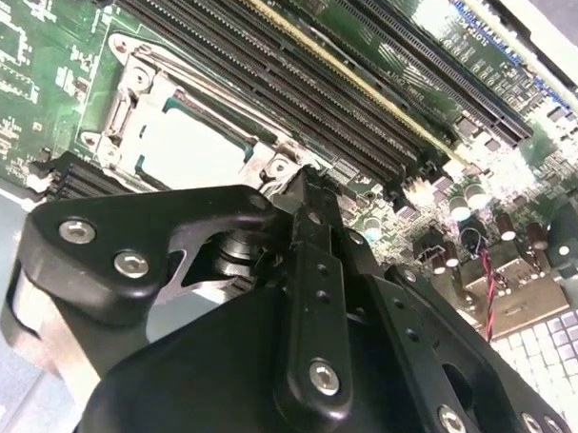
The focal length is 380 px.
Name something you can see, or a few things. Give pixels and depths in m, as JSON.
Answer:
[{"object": "cover", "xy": [149, 75], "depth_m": 0.151}]

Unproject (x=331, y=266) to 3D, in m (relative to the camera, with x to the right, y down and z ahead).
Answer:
(0.010, 0.012, 0.093)

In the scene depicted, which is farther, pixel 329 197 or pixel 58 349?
pixel 329 197

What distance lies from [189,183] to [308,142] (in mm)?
60

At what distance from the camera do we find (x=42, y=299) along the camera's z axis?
0.222 ft

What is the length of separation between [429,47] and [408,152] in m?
0.05

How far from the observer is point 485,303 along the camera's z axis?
7.66 inches

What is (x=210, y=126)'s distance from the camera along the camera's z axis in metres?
0.16

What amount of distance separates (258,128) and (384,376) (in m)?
0.12

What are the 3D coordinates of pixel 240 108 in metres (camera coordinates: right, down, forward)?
(-0.020, -0.045, 0.159)

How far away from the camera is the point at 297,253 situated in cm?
9.3

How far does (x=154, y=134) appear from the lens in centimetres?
16.7

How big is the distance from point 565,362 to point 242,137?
0.531ft

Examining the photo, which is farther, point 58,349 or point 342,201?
point 342,201

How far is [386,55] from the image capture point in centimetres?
13.8

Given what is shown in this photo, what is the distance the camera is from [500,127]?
0.14m

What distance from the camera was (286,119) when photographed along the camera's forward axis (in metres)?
0.16

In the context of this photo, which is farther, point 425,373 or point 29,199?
point 29,199
